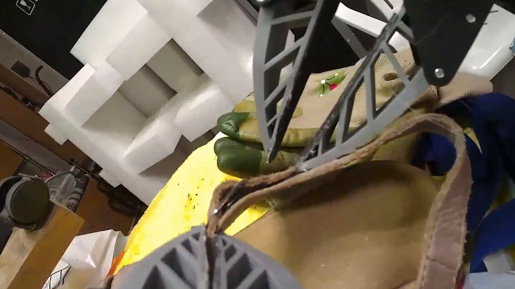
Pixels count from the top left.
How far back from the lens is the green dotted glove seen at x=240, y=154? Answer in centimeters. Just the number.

22.6

